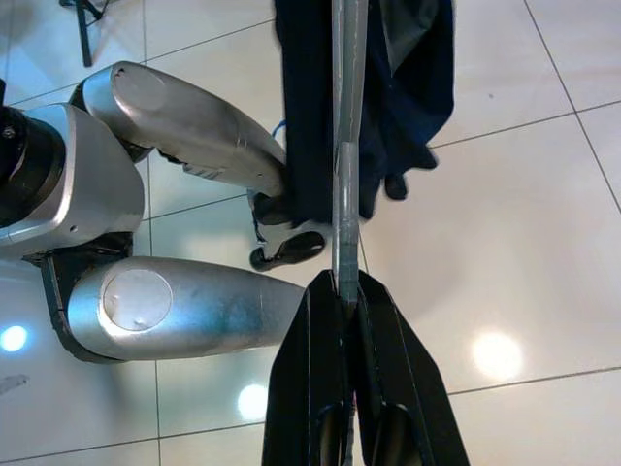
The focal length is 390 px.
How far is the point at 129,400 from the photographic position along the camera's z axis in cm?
86.6

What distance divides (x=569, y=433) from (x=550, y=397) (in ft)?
0.194

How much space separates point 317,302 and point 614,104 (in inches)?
39.23

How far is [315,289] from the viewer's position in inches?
3.52

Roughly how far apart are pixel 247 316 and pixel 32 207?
0.605 feet

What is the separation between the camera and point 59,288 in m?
0.300

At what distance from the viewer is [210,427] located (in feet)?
2.678

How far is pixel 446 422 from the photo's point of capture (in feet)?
0.210

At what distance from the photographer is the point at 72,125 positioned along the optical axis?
29.2 cm

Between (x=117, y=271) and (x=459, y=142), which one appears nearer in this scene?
(x=117, y=271)

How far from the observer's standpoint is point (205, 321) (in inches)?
12.43

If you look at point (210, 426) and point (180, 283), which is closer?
point (180, 283)

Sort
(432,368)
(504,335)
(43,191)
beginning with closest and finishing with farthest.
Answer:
(432,368), (43,191), (504,335)

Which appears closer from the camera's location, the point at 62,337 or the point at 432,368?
the point at 432,368

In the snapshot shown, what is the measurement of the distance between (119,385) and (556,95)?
1.159m

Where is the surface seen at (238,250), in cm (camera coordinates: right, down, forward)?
(-16.4, 5.6, 88.3)

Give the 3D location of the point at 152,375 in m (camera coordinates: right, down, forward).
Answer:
(-0.354, 0.334, 0.869)

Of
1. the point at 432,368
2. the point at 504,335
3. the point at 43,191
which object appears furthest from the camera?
the point at 504,335

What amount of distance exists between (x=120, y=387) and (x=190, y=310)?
28.61 inches

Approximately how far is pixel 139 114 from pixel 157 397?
0.706 meters

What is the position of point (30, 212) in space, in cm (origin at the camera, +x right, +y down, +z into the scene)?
(-19.5, -1.0, 27.1)

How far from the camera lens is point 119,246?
34.3 cm

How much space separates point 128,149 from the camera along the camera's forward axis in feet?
1.306
